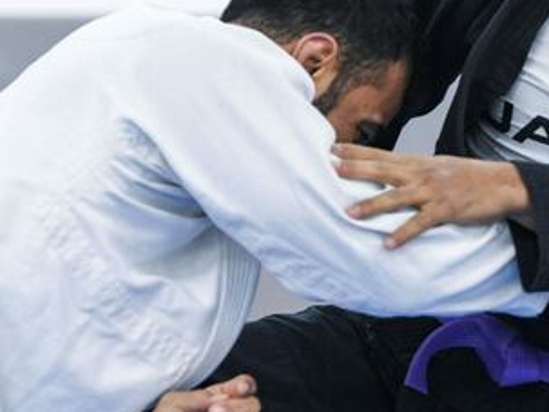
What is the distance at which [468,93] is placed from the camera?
4192 millimetres

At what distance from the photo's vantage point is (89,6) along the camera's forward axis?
1003 centimetres

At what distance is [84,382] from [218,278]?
9.5 inches

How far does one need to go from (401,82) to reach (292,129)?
553mm

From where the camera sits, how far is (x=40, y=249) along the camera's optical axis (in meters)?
3.22

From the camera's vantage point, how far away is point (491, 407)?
414cm

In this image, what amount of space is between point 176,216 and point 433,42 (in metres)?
1.04

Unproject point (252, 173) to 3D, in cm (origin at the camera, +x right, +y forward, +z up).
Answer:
(-2, 331, 3)

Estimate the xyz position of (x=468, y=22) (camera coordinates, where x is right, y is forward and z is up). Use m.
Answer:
(0.24, 4.31, 0.23)

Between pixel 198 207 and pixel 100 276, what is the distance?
0.20 meters

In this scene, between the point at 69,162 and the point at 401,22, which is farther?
the point at 401,22

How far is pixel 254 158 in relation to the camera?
10.9 ft

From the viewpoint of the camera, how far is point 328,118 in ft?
12.2

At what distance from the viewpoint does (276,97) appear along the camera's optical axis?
3.36 meters

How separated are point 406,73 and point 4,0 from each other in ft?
20.1

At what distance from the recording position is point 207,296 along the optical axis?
346 centimetres

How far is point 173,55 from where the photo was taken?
3.36m

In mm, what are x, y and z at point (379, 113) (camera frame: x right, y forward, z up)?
(116, 3837, 102)

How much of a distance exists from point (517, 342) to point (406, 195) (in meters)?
0.61
